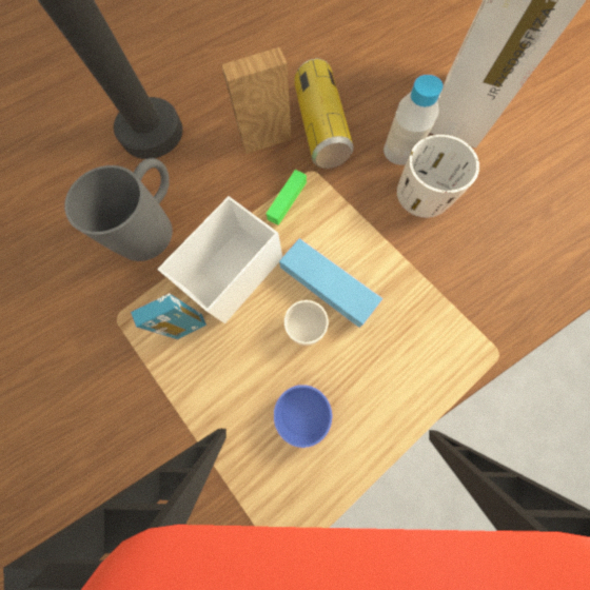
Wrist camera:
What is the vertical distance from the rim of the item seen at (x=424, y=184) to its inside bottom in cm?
5.5 centimeters.
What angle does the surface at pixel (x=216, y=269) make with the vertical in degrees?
90°.
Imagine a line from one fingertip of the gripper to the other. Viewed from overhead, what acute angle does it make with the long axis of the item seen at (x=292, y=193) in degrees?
60°.
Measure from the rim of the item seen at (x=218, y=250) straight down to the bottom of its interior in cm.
6.5 centimeters.
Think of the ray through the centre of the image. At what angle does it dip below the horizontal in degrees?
75°.
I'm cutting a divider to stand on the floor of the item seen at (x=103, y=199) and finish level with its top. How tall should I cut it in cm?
7.8 centimeters.
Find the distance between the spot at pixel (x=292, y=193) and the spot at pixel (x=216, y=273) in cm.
13.8 centimeters.
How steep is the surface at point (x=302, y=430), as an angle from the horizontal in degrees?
1°.
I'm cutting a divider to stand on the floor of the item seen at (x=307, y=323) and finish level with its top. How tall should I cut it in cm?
2.2 centimeters.
